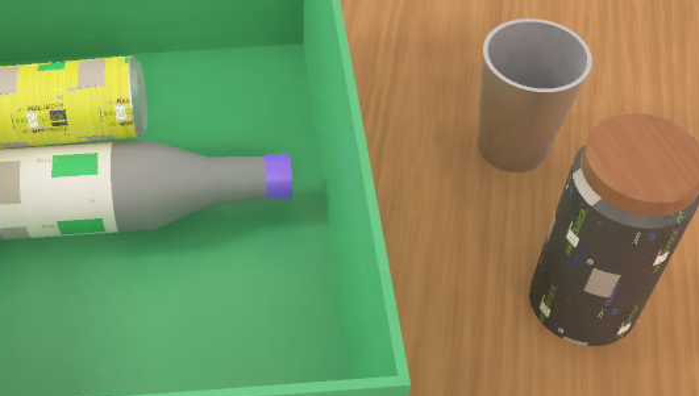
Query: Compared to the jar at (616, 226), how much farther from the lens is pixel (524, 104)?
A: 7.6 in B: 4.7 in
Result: B: 4.7 in
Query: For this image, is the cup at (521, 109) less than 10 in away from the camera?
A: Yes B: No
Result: B: No
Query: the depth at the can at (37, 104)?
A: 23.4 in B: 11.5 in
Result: A: 23.4 in
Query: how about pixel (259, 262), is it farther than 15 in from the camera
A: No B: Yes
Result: B: Yes
